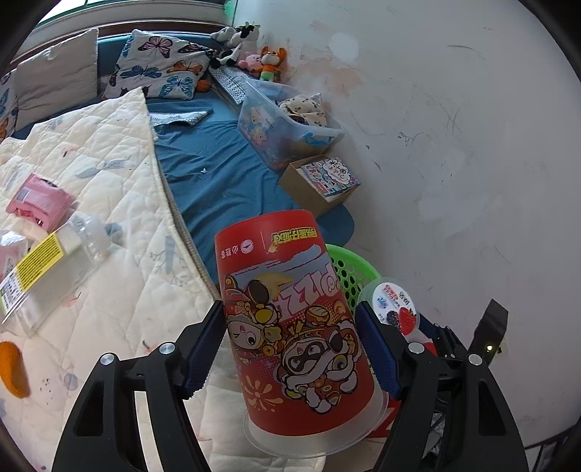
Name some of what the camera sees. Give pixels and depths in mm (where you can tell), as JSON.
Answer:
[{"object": "cream quilt", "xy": [109, 182], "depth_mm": 227}, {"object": "pink packet", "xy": [40, 203]}, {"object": "clear plastic bottle", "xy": [55, 276]}, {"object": "red paper cup", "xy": [291, 327], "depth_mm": 91}, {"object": "clear storage bin", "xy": [283, 127]}, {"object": "cardboard box", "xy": [316, 185], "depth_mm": 827}]

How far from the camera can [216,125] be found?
906 mm

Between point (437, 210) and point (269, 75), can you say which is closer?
point (437, 210)

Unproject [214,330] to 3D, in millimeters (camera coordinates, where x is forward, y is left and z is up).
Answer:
(96, 35, -39)

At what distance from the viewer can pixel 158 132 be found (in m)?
0.720

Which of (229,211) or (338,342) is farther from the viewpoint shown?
(229,211)

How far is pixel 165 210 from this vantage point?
252 millimetres

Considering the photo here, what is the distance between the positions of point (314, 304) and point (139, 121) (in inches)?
16.74

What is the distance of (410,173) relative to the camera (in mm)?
733

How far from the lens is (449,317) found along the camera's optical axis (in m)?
0.745

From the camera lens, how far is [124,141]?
26.4 centimetres

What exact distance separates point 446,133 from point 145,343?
37.08 inches

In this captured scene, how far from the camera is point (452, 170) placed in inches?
23.84

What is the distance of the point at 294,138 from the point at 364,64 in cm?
48.5

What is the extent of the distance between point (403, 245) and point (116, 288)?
92.9 centimetres

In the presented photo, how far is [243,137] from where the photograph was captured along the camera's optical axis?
0.934 meters

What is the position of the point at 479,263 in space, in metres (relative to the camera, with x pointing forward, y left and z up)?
(0.609, -0.708, -0.062)

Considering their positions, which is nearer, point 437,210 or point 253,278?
point 253,278
